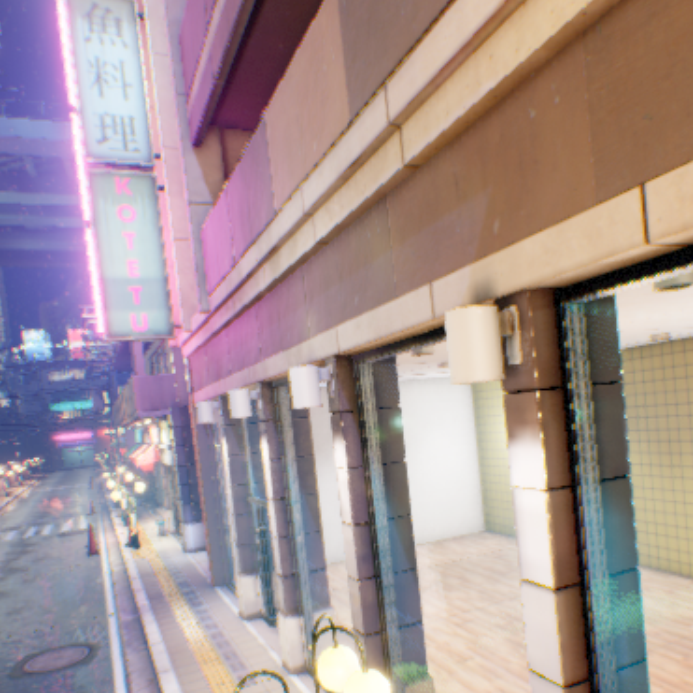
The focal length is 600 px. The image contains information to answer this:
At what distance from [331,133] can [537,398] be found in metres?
2.97

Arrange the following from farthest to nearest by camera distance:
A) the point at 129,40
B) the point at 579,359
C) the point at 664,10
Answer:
1. the point at 129,40
2. the point at 579,359
3. the point at 664,10

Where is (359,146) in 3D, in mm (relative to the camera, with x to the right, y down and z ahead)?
(112, -1430, 4703)

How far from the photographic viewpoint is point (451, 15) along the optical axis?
3565mm

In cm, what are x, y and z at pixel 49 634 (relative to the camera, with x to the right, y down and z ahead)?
(-611, 597, 1182)

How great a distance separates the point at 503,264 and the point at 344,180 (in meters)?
2.05

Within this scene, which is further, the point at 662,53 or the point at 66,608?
the point at 66,608

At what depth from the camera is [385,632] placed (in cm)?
567

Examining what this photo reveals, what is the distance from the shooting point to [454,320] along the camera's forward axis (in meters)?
3.27

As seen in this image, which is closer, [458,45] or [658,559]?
[458,45]

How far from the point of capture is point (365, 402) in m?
5.96

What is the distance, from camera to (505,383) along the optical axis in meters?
3.54

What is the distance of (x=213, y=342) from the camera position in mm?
11269

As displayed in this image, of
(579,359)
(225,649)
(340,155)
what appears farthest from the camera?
(225,649)

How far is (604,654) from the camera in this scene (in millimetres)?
3161

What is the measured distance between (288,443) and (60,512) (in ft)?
100

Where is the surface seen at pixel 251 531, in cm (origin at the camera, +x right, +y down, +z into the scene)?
(-179, 354, 1098)

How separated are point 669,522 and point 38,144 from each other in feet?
162

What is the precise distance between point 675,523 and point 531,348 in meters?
9.49

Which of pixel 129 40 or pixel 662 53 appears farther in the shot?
pixel 129 40

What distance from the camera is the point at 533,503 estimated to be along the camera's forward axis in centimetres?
332

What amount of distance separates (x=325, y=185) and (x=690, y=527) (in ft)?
30.8

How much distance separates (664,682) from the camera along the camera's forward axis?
660 cm
